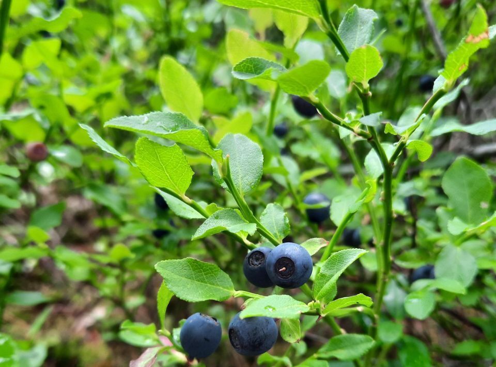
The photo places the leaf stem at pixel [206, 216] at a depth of 109 millimeters.
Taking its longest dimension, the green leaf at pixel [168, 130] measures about 19 millimeters.
